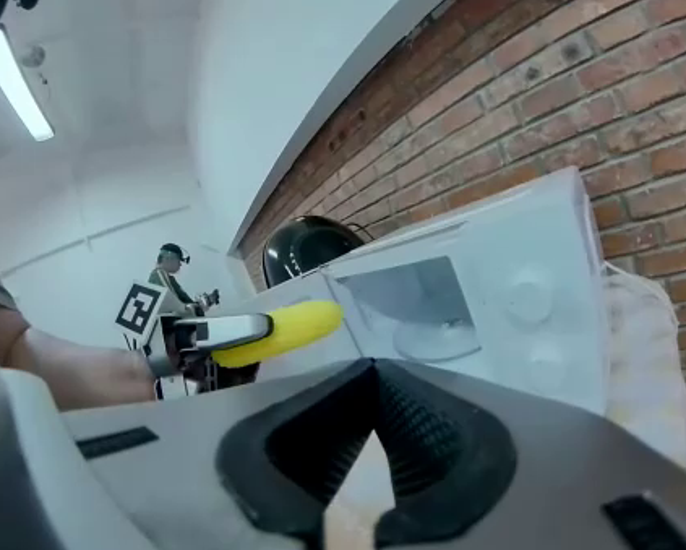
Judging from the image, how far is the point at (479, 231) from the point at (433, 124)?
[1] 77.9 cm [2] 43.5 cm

2

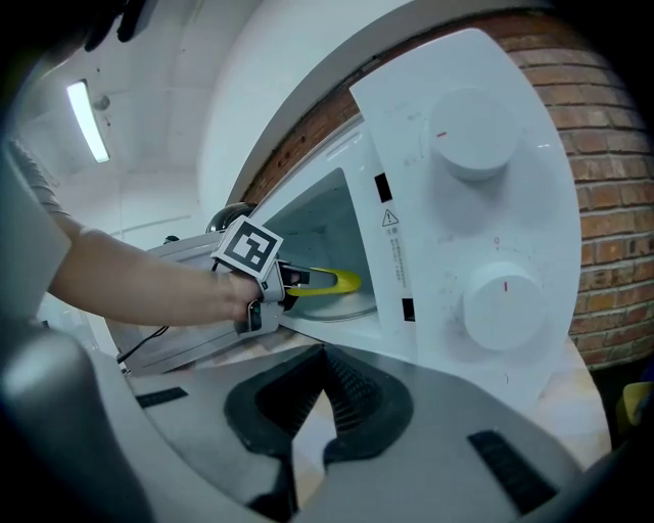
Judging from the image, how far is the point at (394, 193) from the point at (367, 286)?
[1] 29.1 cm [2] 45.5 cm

1

